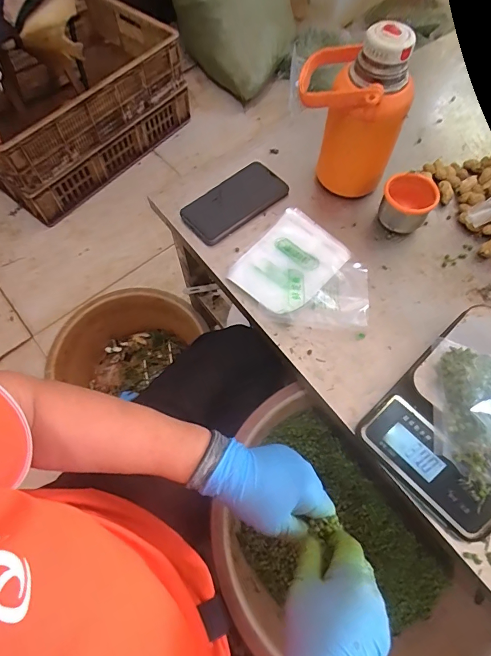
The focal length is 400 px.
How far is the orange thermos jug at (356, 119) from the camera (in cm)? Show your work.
Edges: (372, 24), (367, 195)
Real span parallel to the image plane ≈ 22.5 cm
Span in pixels = √((372 - 367)² + (195 - 24)²) = 171 px
Distance from the camera = focal length × real span / span in pixels = 400 × 22.5 / 171 = 52.6 cm
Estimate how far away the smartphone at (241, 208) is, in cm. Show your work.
Edges: (192, 231), (276, 175)
Real span parallel to the image plane ≈ 14.8 cm
Span in pixels = √((276 - 192)² + (231 - 175)²) = 101 px
Distance from the camera = focal length × real span / span in pixels = 400 × 14.8 / 101 = 58.6 cm
